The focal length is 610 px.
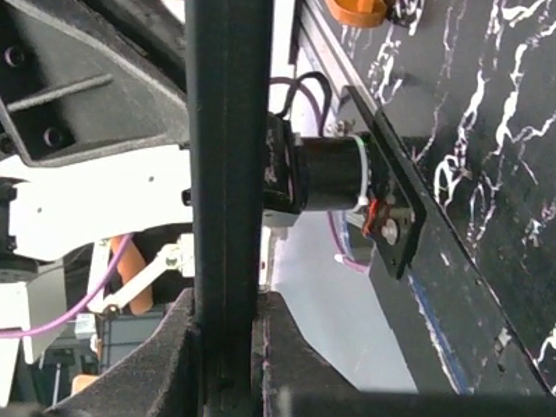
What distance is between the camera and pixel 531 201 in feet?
0.974

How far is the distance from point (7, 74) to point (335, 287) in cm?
47.6

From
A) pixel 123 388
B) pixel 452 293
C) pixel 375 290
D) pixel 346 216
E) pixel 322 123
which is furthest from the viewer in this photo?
pixel 322 123

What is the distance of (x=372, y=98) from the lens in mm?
516

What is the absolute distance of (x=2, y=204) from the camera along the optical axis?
532 mm

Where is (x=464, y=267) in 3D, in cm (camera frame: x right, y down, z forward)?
(11.4, 3.6, 37.2)

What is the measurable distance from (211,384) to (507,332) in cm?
25.2

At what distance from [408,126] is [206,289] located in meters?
0.360

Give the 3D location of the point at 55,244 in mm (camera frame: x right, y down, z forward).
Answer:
(-199, 32, 532)

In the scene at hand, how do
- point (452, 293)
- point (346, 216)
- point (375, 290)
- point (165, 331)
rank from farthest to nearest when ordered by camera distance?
1. point (346, 216)
2. point (375, 290)
3. point (452, 293)
4. point (165, 331)

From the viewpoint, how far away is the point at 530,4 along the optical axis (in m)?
0.295

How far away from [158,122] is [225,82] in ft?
0.338

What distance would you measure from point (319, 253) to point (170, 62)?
21.07 inches

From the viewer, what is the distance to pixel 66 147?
213 mm

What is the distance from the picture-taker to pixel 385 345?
49.6 centimetres

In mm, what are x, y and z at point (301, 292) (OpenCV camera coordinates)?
(31, 111, 796)

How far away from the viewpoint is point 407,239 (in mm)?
434

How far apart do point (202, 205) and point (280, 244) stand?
83.4cm

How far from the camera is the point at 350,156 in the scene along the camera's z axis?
490 mm

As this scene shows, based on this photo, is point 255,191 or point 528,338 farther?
point 528,338

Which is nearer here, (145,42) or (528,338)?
(145,42)

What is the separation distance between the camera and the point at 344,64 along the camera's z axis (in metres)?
0.586
